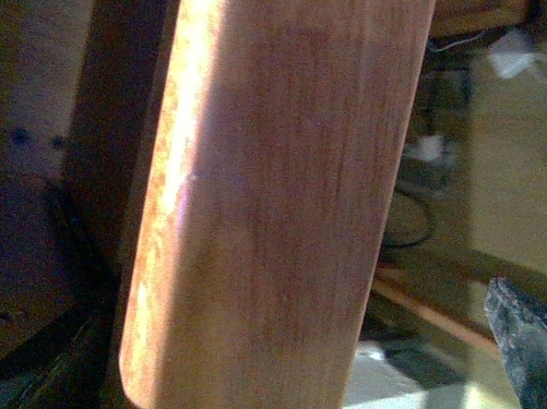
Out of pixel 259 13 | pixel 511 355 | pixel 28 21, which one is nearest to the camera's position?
pixel 259 13

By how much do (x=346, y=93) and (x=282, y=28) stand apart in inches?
0.63

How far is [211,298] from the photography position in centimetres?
7.0

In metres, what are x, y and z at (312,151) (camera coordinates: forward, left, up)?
(0.074, -0.007, 0.009)

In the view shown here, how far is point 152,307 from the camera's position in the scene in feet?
0.221

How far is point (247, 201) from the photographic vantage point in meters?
0.070

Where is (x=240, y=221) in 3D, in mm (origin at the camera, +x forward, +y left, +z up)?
(70, 5, -3)

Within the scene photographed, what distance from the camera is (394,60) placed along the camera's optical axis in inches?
3.10

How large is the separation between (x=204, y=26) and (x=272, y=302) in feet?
0.151

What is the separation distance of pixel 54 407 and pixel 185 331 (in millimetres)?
26

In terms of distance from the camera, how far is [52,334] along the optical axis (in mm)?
77

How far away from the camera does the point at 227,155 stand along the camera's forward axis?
0.218 feet

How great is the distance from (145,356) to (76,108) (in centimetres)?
29.9

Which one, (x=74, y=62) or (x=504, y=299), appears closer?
(x=504, y=299)

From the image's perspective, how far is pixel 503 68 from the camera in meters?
0.791

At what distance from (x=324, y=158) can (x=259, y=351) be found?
3.6 centimetres

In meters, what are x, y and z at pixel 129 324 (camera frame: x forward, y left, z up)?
(0.070, 0.023, -0.019)

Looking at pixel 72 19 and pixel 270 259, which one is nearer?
pixel 270 259

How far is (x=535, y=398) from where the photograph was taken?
3.35 inches

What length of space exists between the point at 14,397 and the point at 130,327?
0.019 m

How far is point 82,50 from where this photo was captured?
323 millimetres

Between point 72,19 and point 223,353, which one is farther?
point 72,19

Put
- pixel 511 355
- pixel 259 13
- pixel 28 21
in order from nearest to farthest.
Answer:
pixel 259 13 < pixel 511 355 < pixel 28 21
